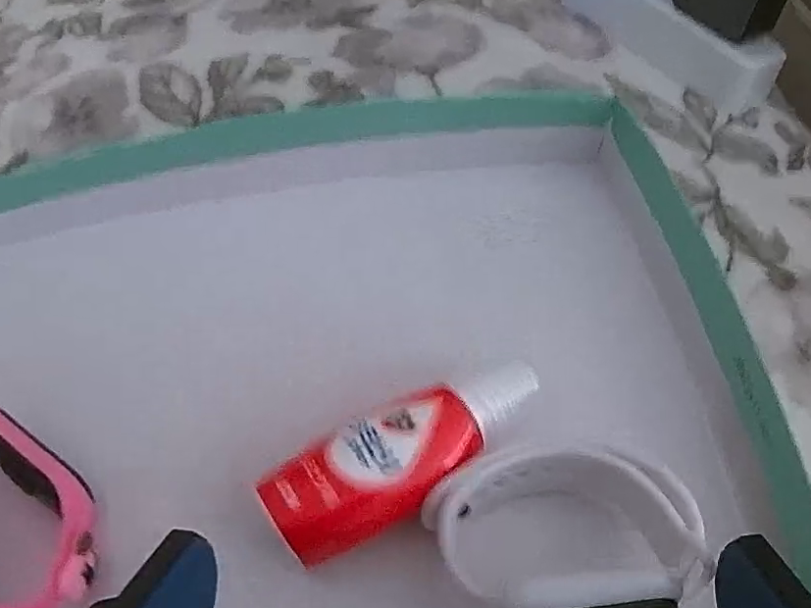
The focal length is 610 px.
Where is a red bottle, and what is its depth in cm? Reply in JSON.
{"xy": [354, 483], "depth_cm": 12.5}
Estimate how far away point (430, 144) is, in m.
0.19
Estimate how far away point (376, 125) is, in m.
0.18
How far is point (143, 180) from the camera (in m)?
0.17
